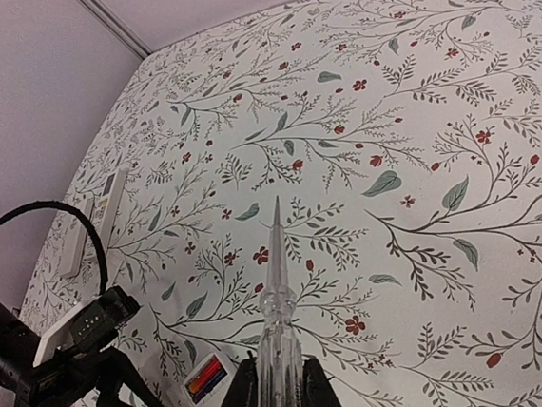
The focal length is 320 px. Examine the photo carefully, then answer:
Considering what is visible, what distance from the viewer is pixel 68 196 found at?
1.975ft

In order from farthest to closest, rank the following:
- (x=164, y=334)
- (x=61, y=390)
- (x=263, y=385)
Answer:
(x=164, y=334)
(x=61, y=390)
(x=263, y=385)

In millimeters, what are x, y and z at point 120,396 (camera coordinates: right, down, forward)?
(-170, 215, 293)

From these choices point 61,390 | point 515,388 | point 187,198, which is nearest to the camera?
point 515,388

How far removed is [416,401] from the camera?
169 millimetres

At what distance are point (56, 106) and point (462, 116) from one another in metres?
0.784

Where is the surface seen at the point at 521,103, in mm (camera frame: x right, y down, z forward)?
(216, -87, 214)

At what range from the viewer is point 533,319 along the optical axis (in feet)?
0.495

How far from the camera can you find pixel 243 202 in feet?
1.066

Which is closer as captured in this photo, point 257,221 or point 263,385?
point 263,385

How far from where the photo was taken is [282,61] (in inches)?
16.00

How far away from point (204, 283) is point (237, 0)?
533 mm

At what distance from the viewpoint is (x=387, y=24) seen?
0.340m

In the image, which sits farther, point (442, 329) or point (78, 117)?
point (78, 117)

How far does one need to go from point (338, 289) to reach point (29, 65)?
0.772 meters

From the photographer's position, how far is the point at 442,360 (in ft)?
0.568

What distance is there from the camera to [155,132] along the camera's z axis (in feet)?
1.640

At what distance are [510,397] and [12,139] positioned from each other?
86.3 centimetres

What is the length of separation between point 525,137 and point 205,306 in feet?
1.042

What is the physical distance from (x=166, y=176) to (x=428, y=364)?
1.217 feet

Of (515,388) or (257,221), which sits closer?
(515,388)

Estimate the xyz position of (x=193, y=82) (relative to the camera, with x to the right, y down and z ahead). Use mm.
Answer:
(-131, -204, 513)

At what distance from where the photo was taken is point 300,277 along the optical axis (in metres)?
0.256
